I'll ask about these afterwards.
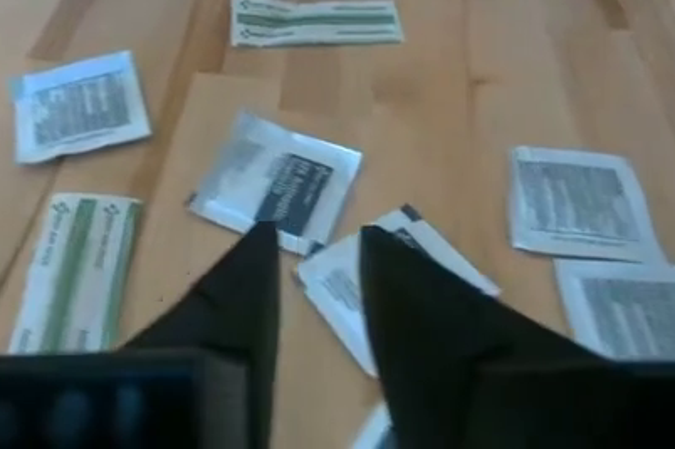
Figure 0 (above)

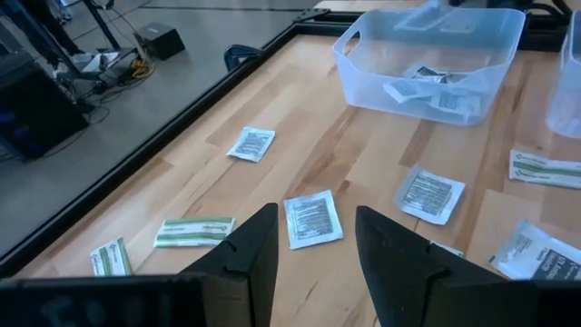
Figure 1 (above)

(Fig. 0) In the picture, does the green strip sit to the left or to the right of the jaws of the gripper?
left
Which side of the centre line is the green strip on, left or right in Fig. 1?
right
